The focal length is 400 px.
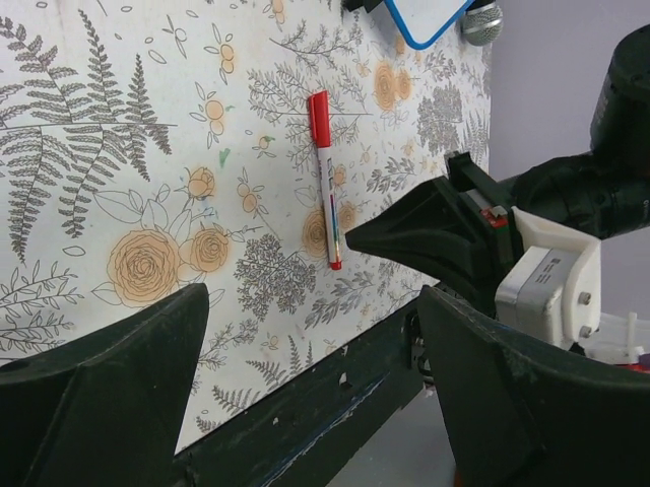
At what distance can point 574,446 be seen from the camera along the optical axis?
2.47 inches

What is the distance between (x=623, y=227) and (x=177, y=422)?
0.851 ft

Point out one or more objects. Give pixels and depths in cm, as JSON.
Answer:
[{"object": "marker", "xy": [327, 183], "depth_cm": 32.1}]

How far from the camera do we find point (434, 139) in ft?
1.605

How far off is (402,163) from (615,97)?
0.246 m

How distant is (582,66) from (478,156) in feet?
0.699

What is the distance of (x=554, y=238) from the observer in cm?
18.3

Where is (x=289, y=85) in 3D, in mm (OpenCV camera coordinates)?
(-19, -114, 281)

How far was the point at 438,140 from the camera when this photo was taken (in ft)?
1.645

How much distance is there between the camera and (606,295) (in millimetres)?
672

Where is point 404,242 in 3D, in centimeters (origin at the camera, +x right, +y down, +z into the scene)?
(5.7, -0.3, 26.0)

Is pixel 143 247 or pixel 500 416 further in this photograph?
pixel 143 247

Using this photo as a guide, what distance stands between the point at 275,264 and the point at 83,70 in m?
0.160

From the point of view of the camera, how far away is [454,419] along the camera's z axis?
113mm

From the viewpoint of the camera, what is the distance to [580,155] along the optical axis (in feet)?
0.794

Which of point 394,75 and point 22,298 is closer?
point 22,298

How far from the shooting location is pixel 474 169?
0.259m

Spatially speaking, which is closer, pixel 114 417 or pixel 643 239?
pixel 114 417
